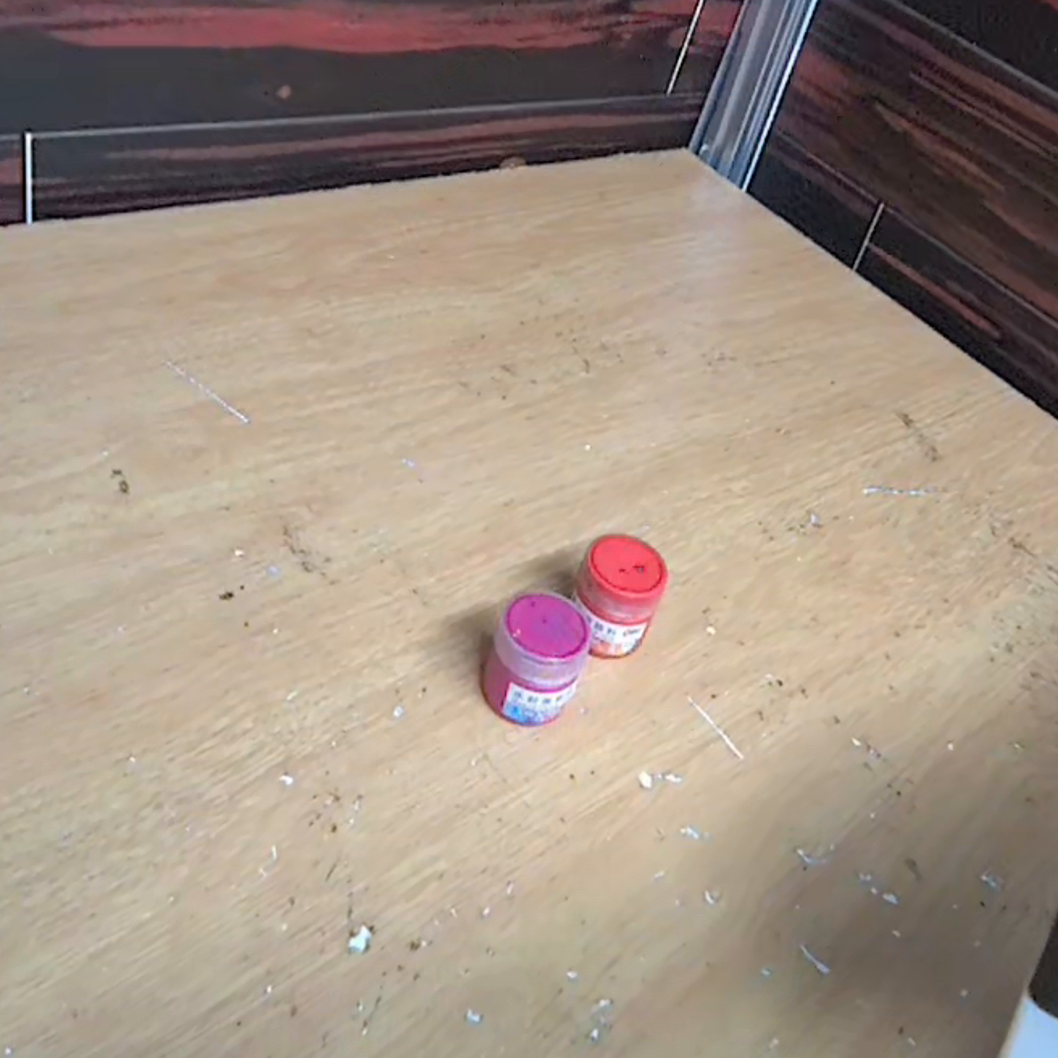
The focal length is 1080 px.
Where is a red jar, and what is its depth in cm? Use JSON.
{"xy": [623, 594], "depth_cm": 40.2}
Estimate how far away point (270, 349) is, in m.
0.501
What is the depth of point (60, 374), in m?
0.448
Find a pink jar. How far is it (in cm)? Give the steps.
Position in the image: (536, 657)
Endpoints: (513, 723), (556, 593)
Span in the image = sqrt((556 - 513)^2 + (723 - 593)^2) = 137 px
Real span: about 4.5 cm
Distance from the camera = focal length * real span / span in the image = 1080 * 4.5 / 137 = 35.5 cm
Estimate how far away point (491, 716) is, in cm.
38.5
